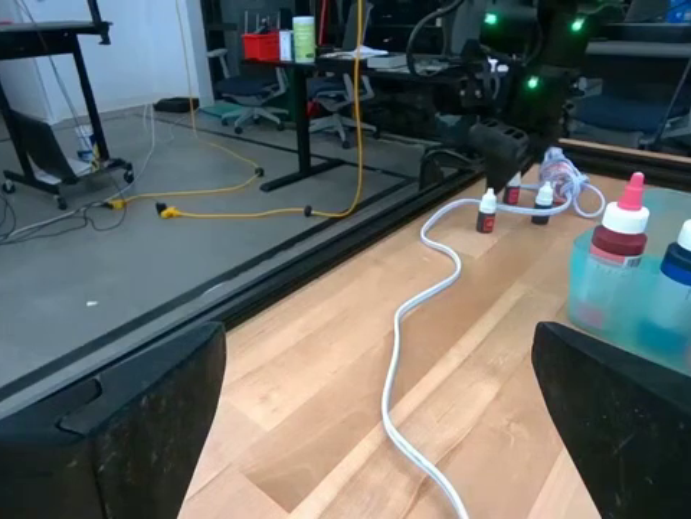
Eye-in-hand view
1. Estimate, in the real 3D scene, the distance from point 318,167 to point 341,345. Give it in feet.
9.7ft
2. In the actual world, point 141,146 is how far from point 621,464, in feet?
13.5ft
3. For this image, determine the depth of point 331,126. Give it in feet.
12.2ft
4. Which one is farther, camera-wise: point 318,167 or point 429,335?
point 318,167
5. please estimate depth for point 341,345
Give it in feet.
1.2ft
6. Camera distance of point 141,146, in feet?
12.2ft
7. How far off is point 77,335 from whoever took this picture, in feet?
5.3ft
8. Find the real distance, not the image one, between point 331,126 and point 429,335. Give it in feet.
11.6ft
